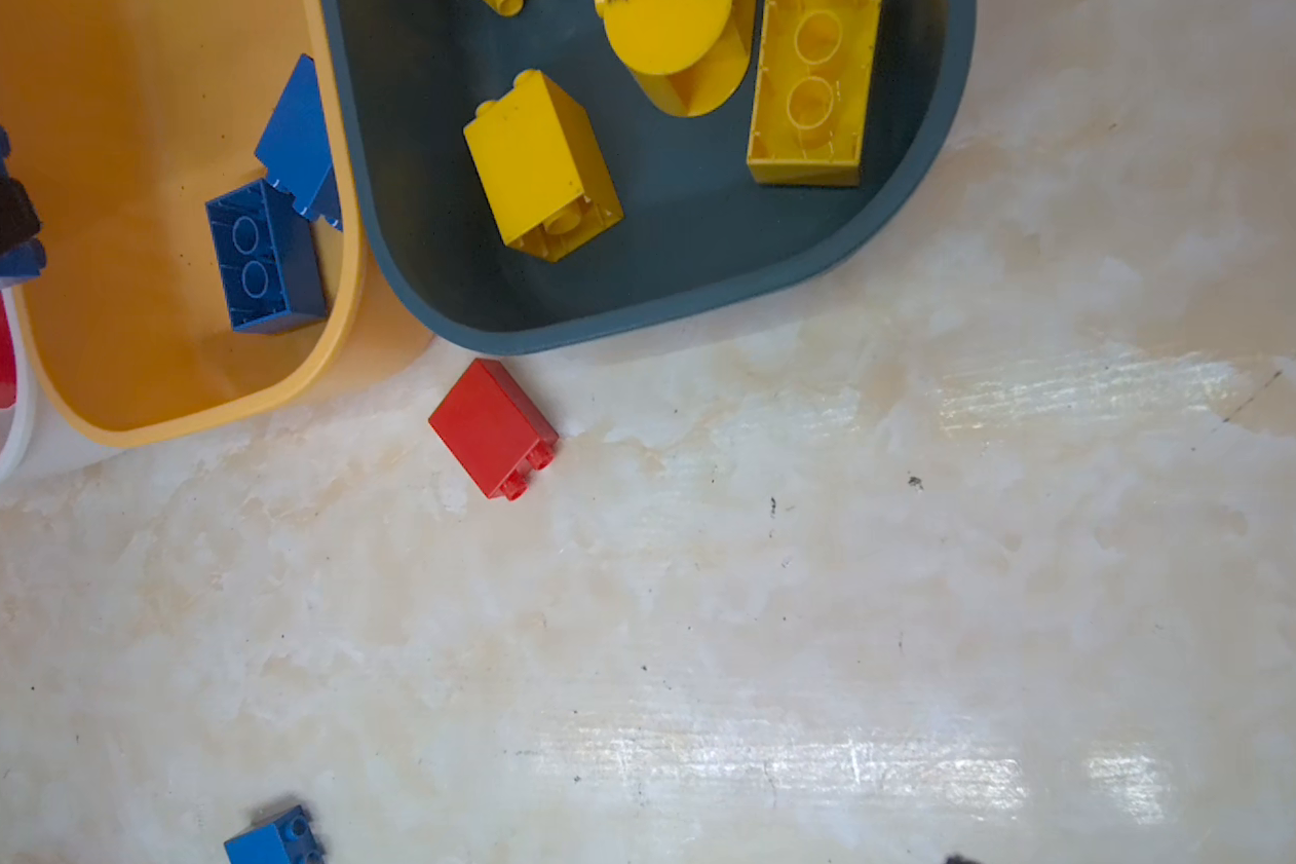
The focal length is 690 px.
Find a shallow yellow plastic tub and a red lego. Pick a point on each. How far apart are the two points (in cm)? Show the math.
Shallow yellow plastic tub: at (138, 34), depth ≈ 30.4 cm
Red lego: at (487, 419), depth ≈ 25.4 cm
Offset across the image ≈ 23.3 cm
Depth offset = 30.4 - 25.4 = 5.0 cm
Straight-line distance = √(offset across the image² + depth offset²) = √(23.3² + 5.0²) = 23.8 cm
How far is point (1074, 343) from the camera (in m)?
0.200
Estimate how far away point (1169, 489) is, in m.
0.196
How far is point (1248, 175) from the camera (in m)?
0.182
